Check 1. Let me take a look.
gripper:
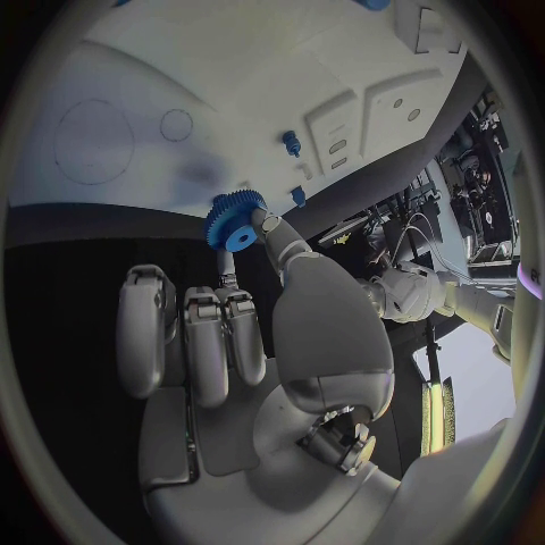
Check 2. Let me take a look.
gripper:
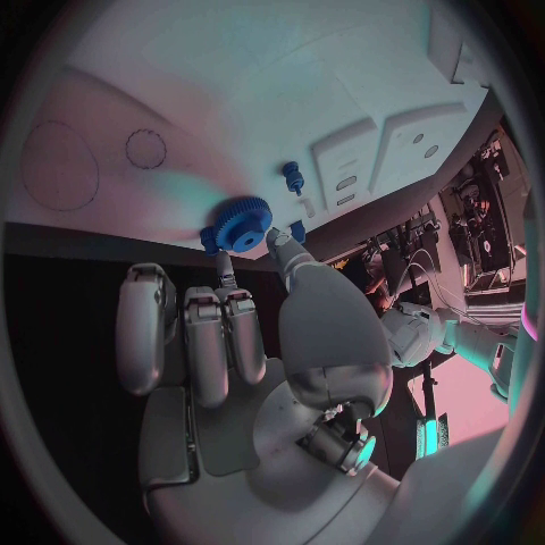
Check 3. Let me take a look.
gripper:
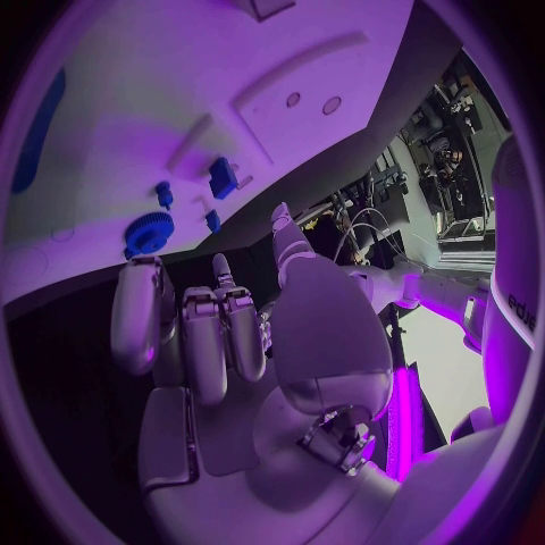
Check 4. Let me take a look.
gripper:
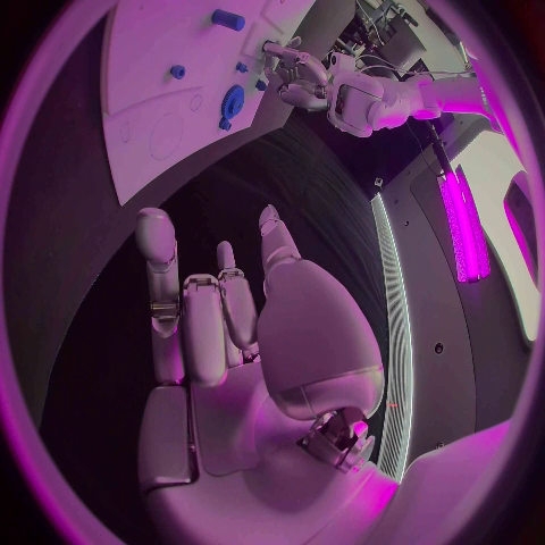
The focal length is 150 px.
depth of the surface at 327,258 About 103.0 centimeters.
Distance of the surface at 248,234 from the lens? About 76.9 centimeters.
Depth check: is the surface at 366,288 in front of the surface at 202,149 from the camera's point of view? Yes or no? No.
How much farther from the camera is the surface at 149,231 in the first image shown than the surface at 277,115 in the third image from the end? 10.3 centimeters.
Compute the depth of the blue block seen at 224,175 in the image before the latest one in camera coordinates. About 11.7 centimeters.
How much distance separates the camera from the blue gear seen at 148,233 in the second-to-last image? About 13.9 centimeters.
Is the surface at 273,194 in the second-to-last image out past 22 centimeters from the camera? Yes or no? Yes.
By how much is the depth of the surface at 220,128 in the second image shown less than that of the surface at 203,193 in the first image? 9.0 centimeters.
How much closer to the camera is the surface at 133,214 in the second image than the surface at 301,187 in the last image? 116.7 centimeters.
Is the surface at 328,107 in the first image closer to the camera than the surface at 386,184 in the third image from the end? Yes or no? Yes.
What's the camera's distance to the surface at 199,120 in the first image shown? About 8.2 centimeters.
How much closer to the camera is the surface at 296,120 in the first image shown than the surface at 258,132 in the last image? 37.8 centimeters.
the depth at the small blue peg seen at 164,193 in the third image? About 11.1 centimeters.
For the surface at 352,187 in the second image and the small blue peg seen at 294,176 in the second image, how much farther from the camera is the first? About 4.0 centimeters.
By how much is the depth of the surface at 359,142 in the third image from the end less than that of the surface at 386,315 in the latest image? 111.3 centimeters.
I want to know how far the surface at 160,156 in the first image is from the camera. About 8.9 centimeters.
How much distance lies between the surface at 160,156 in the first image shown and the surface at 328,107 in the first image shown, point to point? About 14.6 centimeters.
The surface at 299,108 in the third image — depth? About 10.2 centimeters.
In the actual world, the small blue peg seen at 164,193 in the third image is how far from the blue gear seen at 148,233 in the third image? About 5.5 centimeters.
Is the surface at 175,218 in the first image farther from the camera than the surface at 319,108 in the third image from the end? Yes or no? Yes.
